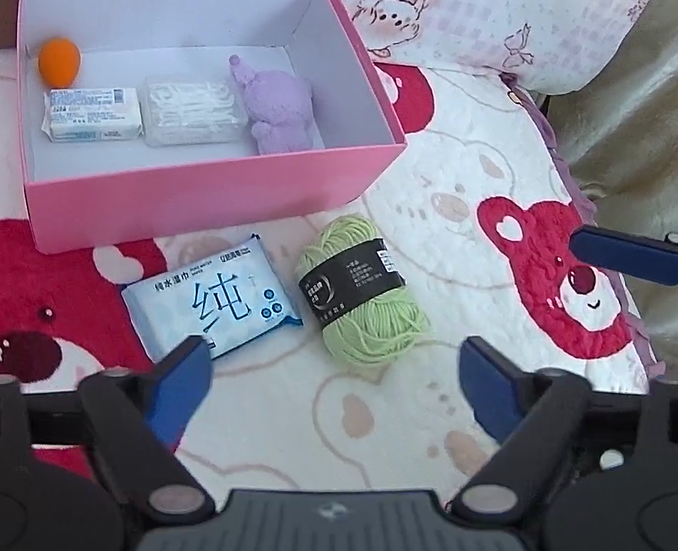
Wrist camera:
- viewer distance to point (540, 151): 66.0 cm
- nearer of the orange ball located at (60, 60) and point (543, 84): the orange ball located at (60, 60)
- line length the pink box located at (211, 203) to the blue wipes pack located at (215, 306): 7.8 cm
